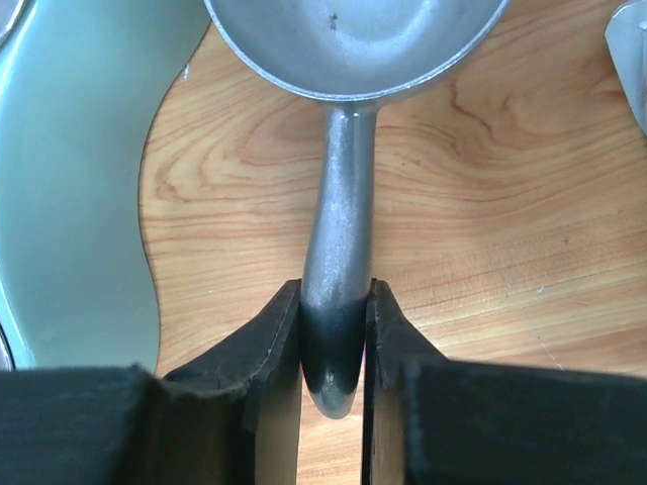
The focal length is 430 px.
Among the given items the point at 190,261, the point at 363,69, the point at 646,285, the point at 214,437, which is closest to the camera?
the point at 214,437

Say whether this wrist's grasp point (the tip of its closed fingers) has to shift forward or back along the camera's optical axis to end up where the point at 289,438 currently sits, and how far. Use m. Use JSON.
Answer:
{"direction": "back", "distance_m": 0.044}

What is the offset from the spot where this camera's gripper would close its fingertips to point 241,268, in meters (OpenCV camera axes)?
(-0.035, -0.007, 0.027)

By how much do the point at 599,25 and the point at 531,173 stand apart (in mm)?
47

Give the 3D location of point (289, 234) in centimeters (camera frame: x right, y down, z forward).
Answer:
(-1.3, -0.3, 16.7)

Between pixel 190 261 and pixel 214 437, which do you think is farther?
pixel 190 261

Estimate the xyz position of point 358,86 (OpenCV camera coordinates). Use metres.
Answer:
(0.010, -0.042, 0.117)

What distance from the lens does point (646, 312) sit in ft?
0.473

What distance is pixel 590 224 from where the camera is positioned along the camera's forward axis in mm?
141

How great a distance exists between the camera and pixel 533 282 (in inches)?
5.93

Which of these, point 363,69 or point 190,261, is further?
point 190,261

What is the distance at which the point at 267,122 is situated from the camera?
156 mm

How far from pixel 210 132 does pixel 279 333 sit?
0.311 feet

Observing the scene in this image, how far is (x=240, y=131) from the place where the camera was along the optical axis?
0.525 feet

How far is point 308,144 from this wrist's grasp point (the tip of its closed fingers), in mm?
53

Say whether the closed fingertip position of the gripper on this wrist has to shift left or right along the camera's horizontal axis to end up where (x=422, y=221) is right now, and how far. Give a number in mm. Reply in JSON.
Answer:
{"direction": "right", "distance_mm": 33}

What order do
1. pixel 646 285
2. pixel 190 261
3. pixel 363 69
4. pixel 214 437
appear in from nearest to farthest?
pixel 214 437 < pixel 363 69 < pixel 646 285 < pixel 190 261

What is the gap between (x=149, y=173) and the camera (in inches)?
6.82

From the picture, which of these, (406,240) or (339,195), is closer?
(339,195)

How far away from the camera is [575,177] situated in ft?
0.451

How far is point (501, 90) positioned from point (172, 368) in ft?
0.576

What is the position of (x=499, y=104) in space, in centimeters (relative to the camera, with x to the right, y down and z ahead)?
(5.7, -4.5, 13.7)

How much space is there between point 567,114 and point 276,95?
97mm

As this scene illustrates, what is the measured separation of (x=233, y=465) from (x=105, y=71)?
0.120 metres

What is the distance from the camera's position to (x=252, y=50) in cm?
11.3

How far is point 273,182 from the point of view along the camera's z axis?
0.163 m

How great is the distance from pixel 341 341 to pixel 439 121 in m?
0.079
